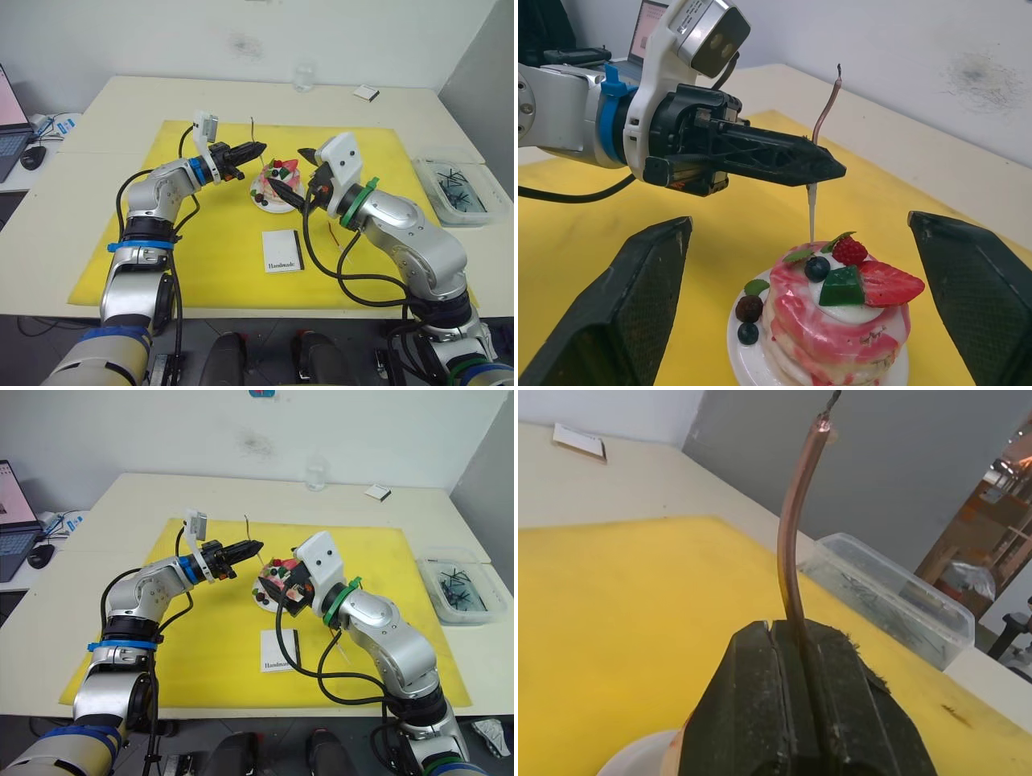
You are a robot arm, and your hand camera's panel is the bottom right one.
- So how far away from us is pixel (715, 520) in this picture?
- Approximately 53.3 cm.
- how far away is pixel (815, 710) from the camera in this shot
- The depth is 6.4 cm.
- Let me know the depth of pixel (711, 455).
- It's 85.9 cm away.
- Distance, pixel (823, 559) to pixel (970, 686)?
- My estimate is 22.4 cm.
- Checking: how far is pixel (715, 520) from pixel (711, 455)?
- Best guess: 37.2 cm.
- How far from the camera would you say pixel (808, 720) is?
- Close to 6.3 cm.
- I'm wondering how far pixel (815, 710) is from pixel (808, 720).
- Around 0.2 cm.
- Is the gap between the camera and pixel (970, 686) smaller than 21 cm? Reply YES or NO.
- NO
